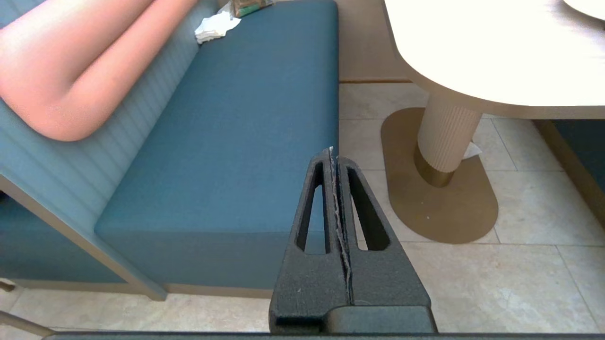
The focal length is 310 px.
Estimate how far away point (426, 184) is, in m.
1.211
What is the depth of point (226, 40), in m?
1.103
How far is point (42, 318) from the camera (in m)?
0.978
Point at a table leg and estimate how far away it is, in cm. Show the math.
Location: (442, 197)
Edge pixels: (426, 108), (451, 242)
Span in the image = √((451 − 426)² + (242 − 108)²) = 136 px
Actual span ≈ 48.3 cm
Depth = focal length × actual span / span in the image = 310 × 48.3 / 136 = 110.1 cm
